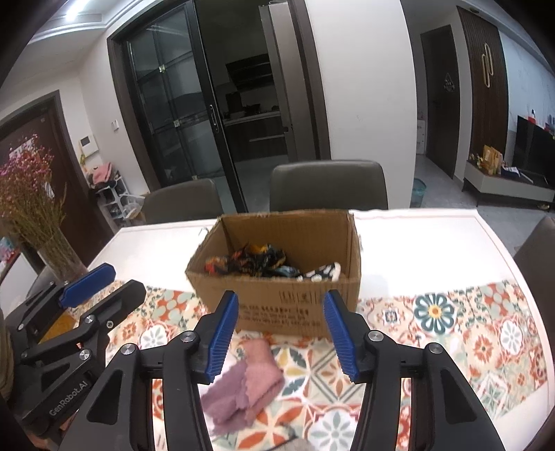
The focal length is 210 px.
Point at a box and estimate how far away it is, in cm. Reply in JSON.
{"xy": [315, 238], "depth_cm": 36.8}
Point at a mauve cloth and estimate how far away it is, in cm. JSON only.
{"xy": [234, 401], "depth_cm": 24.0}
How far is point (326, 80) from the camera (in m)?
0.965
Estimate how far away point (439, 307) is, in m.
0.302
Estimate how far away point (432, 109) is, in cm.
214.1
